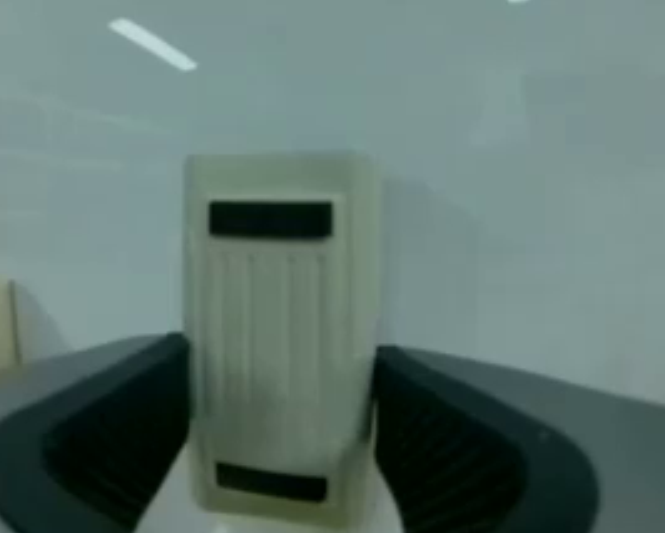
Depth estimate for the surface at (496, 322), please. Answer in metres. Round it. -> 0.13m
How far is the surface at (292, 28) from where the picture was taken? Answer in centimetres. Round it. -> 12cm
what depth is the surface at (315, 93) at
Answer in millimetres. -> 123mm
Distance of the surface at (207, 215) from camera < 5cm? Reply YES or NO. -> NO
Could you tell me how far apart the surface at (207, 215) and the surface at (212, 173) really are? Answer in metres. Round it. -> 0.01m
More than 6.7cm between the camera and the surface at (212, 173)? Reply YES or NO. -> YES
